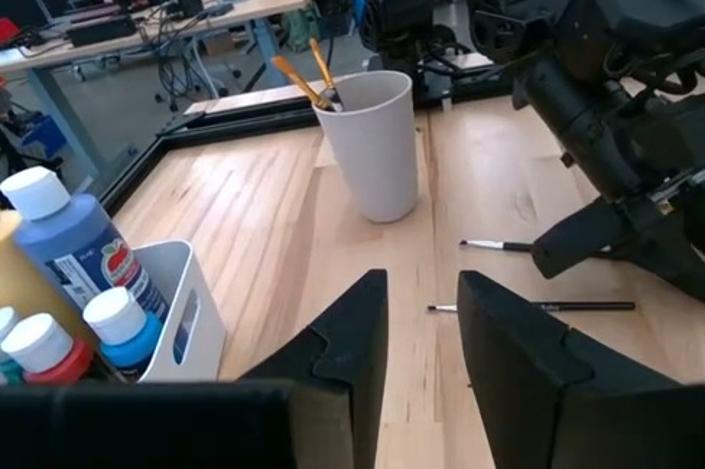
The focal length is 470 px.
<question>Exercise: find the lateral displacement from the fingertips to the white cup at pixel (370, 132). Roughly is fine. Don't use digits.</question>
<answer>left by two centimetres</answer>
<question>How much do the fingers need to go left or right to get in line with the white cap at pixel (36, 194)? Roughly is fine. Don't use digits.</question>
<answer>left by twenty-one centimetres</answer>
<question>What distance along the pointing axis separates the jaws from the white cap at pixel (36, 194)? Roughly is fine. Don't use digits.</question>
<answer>sixteen centimetres</answer>
